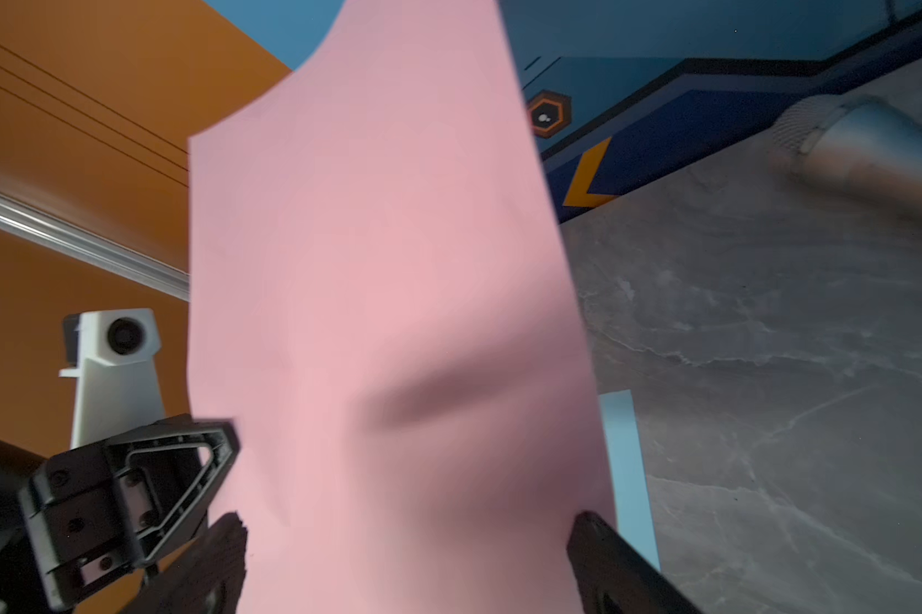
(1) Say whether the arm needs to shift left or right to align with the silver microphone.
Solution: The answer is right.
(2) gripper pushed 10 centimeters where it points... still short of the silver microphone? Return a boolean.
Solution: True
(3) Determine the vertical component, in the gripper camera image, of the silver microphone's offset from the gripper's pointing line. A rough figure will do.
Solution: Target offset 8 centimeters up.
